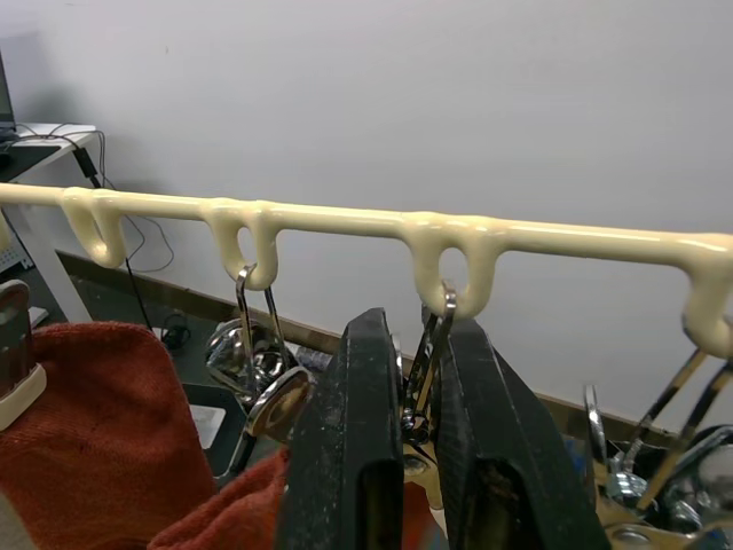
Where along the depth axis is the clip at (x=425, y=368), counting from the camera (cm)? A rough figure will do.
Roughly 8 cm.
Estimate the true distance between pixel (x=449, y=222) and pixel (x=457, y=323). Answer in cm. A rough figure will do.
Roughly 2 cm.
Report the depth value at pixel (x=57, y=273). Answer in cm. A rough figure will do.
Roughly 94 cm.
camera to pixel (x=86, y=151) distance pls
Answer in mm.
Roughly 901 mm.
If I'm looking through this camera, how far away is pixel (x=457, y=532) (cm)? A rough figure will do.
Roughly 7 cm.
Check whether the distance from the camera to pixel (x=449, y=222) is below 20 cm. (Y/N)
Y.
